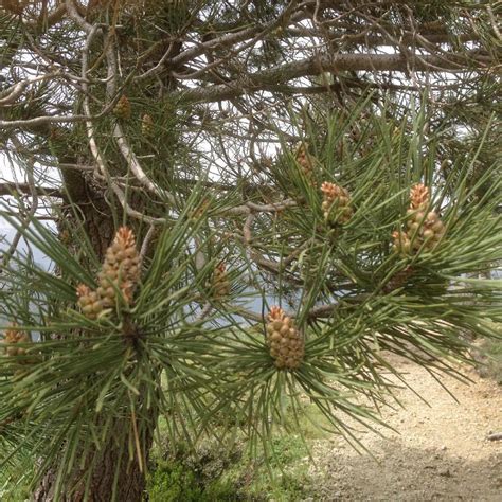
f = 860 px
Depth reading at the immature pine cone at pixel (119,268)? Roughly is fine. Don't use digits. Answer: sixty-four centimetres
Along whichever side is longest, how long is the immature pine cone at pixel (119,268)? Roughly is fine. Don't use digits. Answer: six centimetres
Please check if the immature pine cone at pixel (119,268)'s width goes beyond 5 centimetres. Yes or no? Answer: no
